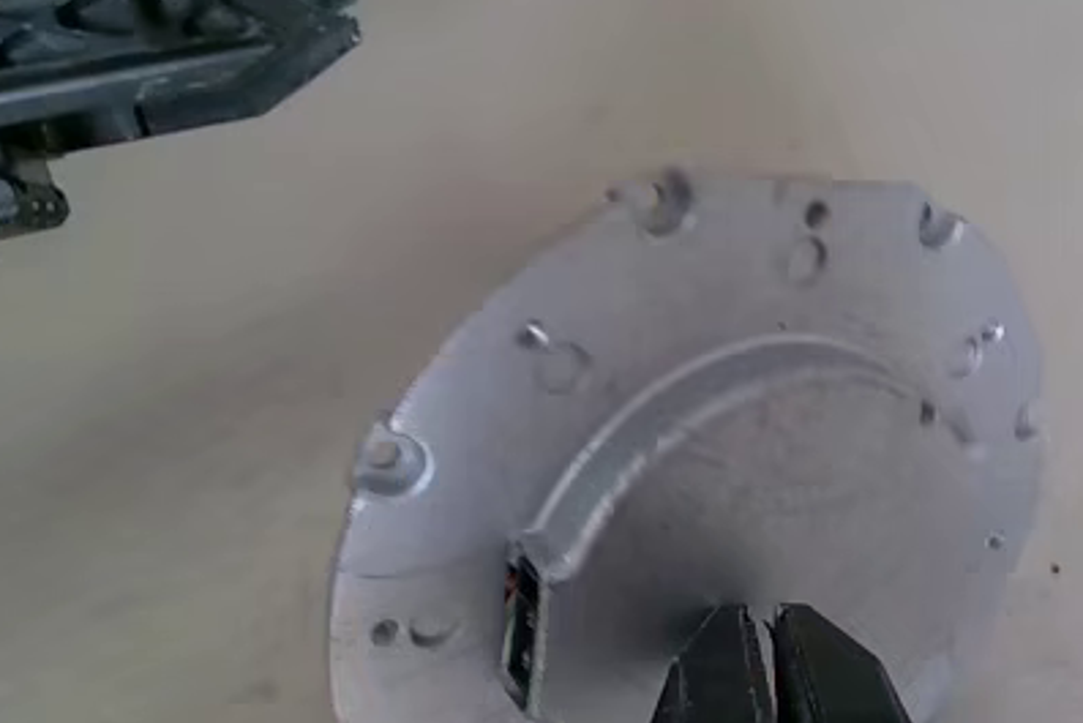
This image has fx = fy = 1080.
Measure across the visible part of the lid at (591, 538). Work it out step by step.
Physical span ≈ 8.2 cm
Opposite edges: (330, 657), (1036, 336)
Span in the image = √((1036 - 330)² + (657 - 336)²) = 776 px
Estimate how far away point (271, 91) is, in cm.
20.6
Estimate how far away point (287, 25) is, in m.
0.197
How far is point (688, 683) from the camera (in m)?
0.081
